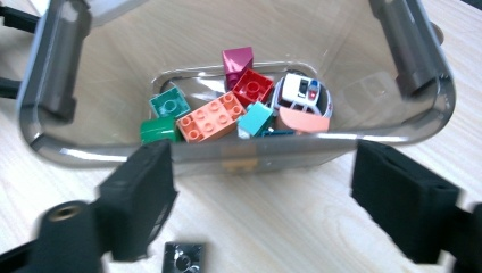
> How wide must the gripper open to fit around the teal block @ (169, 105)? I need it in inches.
1.3
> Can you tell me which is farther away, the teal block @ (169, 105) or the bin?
teal block
